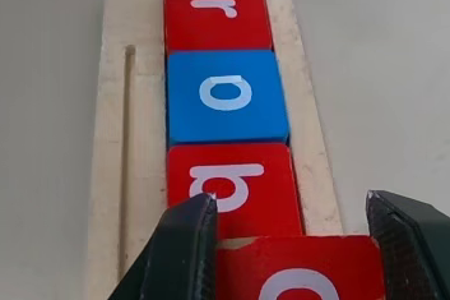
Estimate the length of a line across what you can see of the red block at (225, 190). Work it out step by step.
Physical span ≈ 3.0 cm
Opposite edges: (167, 192), (296, 189)
Apparent span = sqrt((296 - 167)^2 + (192 - 189)^2) = 129 px
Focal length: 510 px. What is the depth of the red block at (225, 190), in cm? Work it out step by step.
Depth = focal length * physical span / apparent span = 510 * 3.0 / 129 = 11.9 cm
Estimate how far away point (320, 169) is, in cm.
13.0
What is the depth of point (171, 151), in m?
0.12
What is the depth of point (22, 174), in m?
0.13
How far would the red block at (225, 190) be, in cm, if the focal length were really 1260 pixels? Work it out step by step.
Depth = focal length * physical span / apparent span = 1260 * 3.0 / 129 = 29.3 cm
